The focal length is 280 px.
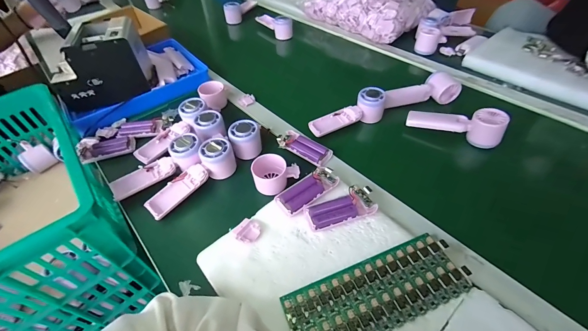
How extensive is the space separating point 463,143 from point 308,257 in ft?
1.254

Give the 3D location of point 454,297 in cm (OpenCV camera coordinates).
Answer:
(19.3, 15.8, 33.1)

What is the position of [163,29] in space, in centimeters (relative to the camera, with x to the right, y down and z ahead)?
(-37.4, -39.0, 79.2)

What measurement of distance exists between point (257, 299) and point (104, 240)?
10.88 inches

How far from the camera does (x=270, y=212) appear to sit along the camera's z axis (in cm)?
43.0

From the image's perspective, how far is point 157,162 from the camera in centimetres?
49.6

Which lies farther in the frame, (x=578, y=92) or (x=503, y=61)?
(x=503, y=61)

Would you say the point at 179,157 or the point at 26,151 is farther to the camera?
the point at 26,151

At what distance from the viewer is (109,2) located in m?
1.153

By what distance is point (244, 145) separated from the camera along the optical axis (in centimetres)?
50.0

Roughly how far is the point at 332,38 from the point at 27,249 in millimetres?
901

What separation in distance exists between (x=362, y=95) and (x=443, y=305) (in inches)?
15.16

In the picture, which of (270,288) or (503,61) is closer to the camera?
(270,288)

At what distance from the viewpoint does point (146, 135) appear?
22.53 inches

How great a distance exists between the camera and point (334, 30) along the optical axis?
2.901 feet

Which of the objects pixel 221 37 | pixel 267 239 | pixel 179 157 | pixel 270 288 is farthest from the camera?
pixel 221 37

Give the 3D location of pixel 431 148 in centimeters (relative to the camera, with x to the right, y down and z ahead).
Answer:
(27.8, -3.4, 55.9)

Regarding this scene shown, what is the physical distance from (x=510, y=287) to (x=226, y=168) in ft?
1.454

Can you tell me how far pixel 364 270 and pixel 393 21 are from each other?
667 mm

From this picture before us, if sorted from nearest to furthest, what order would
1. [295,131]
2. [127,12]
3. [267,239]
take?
[267,239] → [295,131] → [127,12]

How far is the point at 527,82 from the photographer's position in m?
0.609

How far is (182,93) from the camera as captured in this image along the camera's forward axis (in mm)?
658

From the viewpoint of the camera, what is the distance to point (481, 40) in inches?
28.49
